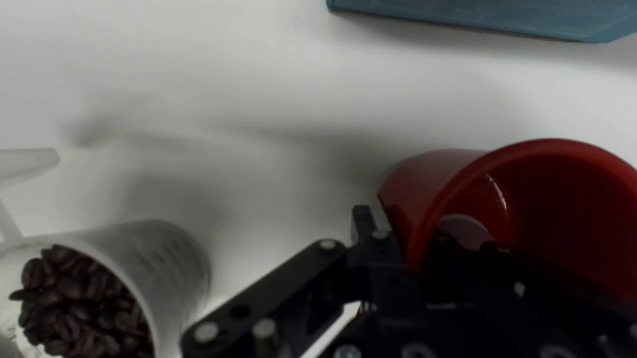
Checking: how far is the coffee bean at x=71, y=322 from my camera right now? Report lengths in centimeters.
~16.1 centimeters
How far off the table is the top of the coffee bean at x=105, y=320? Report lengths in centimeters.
~5.2 centimeters
